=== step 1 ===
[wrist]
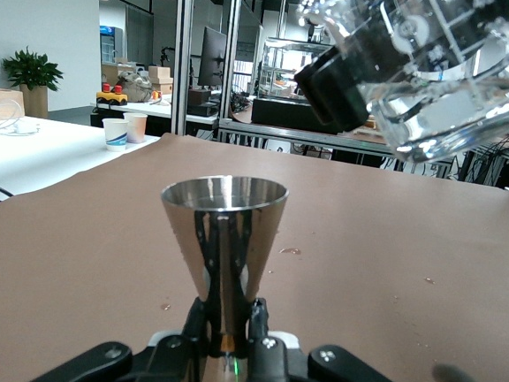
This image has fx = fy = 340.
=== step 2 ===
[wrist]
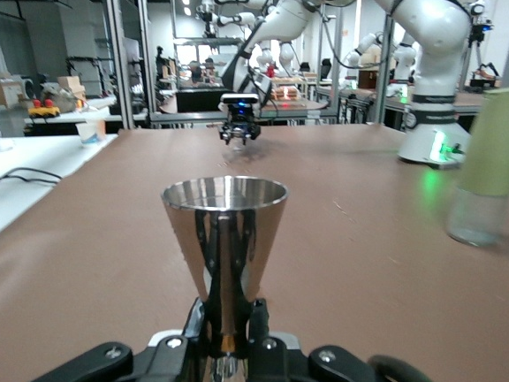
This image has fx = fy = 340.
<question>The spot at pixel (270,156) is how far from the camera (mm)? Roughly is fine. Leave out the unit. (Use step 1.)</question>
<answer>1111</answer>
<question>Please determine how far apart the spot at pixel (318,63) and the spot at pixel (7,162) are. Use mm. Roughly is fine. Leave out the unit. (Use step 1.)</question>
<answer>813</answer>
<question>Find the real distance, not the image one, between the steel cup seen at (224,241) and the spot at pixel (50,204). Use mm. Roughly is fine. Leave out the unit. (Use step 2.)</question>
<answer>741</answer>
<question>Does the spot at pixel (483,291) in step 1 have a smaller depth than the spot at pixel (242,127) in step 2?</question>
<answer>Yes.</answer>
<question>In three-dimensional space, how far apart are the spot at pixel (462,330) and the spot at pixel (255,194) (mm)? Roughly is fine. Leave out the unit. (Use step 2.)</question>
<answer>351</answer>
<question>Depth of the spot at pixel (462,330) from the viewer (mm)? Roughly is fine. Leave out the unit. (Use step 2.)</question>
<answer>367</answer>
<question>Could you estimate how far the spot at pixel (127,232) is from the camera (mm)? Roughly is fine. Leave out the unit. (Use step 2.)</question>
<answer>592</answer>
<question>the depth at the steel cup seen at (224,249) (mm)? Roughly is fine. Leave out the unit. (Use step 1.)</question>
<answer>113</answer>
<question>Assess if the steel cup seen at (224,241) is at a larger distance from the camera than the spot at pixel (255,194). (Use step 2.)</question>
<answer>No.</answer>
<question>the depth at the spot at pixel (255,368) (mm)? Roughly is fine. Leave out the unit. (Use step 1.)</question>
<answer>99</answer>
